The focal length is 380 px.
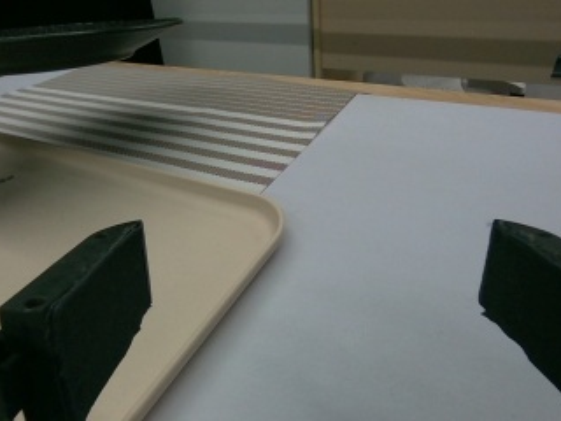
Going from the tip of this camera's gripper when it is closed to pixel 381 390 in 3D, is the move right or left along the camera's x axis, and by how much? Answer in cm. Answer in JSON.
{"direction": "right", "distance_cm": 3.1}

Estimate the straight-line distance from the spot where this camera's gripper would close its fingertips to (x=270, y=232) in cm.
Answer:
11.4

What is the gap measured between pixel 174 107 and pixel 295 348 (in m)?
0.330

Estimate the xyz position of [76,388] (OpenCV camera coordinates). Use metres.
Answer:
(-0.035, 0.030, 0.064)

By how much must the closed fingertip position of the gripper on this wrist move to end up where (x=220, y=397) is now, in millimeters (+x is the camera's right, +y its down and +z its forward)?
(-33, 66, 38)

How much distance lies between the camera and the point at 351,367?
157 mm

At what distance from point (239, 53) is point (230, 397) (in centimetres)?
161.8

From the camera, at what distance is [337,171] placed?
286 millimetres

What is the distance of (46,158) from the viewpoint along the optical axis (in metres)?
0.333

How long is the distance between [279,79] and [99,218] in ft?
1.001

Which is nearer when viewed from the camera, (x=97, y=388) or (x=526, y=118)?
(x=97, y=388)

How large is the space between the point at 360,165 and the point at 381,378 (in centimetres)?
17.2

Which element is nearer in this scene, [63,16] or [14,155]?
[14,155]

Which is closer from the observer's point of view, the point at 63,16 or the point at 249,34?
the point at 63,16

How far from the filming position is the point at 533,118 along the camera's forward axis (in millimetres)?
336

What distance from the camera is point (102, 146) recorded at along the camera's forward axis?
35.0cm

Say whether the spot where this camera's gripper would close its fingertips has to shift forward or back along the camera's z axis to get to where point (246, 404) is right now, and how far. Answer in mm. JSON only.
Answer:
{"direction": "forward", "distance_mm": 35}

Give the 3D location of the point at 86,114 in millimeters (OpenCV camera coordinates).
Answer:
(-216, -106, 422)

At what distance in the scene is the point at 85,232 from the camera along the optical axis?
24.3 cm

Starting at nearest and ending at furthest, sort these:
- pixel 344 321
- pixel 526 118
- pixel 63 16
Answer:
pixel 344 321 → pixel 526 118 → pixel 63 16

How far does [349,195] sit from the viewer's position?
0.258 meters

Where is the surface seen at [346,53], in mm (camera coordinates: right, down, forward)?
(244, -582, 1409)

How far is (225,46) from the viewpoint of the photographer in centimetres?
160.0

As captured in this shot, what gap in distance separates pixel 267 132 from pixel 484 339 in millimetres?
245

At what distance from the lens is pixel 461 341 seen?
164 mm

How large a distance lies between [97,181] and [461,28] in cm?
127.5

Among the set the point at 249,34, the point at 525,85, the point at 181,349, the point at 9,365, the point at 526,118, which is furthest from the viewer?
the point at 249,34
